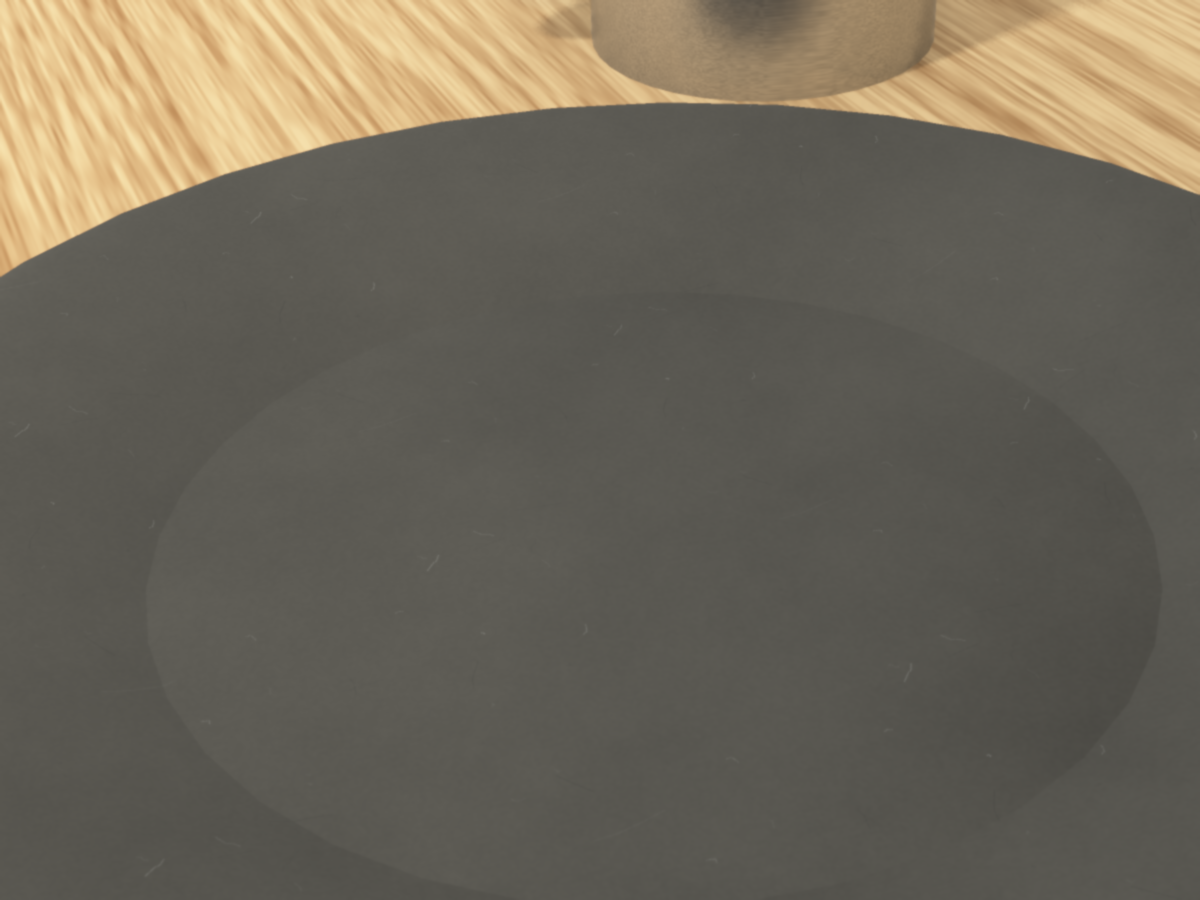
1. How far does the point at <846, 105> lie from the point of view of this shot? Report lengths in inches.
Around 16.5 inches
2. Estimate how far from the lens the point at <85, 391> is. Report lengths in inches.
Around 12.3 inches
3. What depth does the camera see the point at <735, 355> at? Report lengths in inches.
Around 12.9 inches
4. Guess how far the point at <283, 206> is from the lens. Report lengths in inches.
Around 14.1 inches
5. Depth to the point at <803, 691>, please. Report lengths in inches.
Around 10.1 inches
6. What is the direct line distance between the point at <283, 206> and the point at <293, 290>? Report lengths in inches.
Around 1.0 inches
